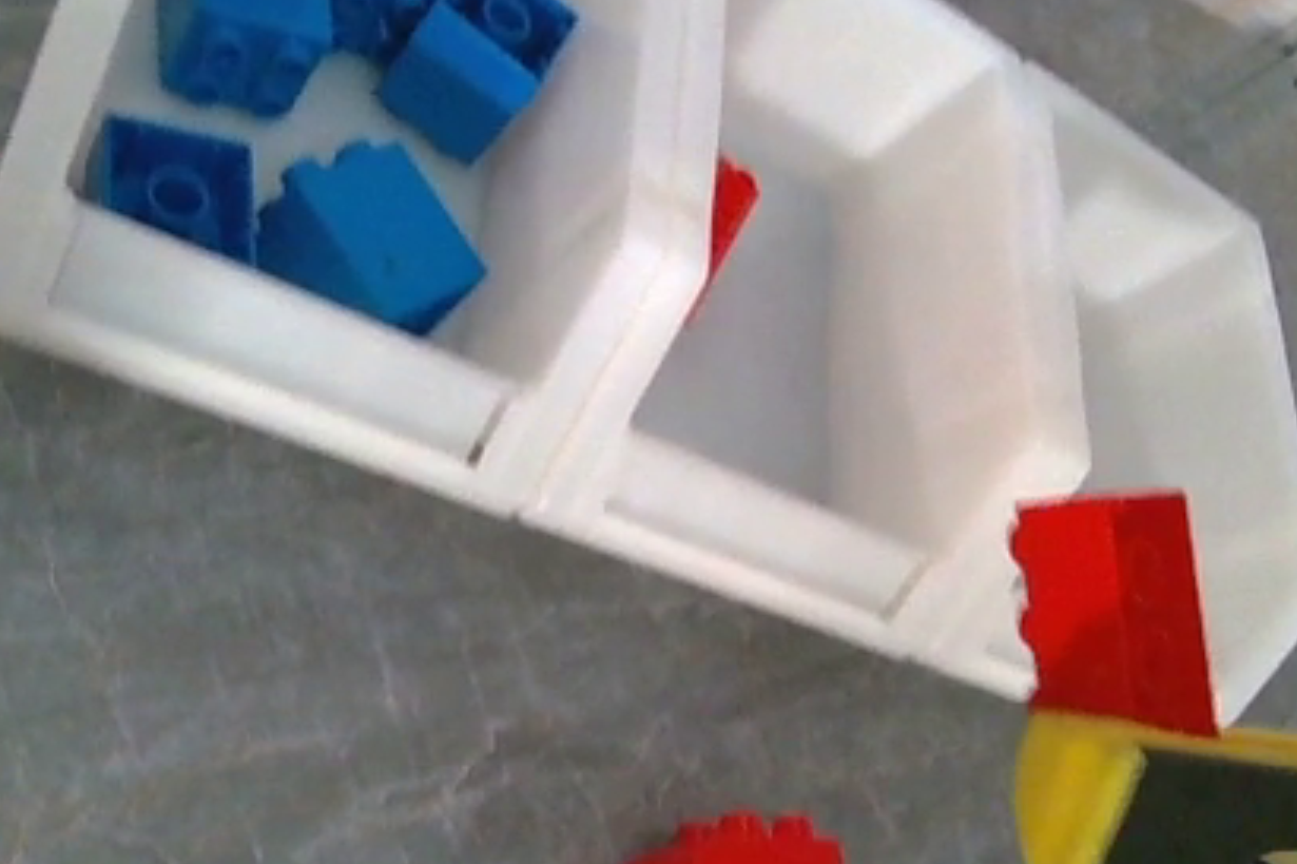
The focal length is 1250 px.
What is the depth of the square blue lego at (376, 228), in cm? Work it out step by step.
True size ≈ 4.8 cm
Endpoints: (284, 185), (482, 278)
Size in pixels = sqrt((482 - 284)^2 + (278 - 185)^2) = 219 px
Depth = focal length * true size / size in pixels = 1250 * 4.8 / 219 = 27.4 cm
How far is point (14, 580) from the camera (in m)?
0.241
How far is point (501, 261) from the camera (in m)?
0.309
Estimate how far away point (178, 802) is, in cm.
24.2
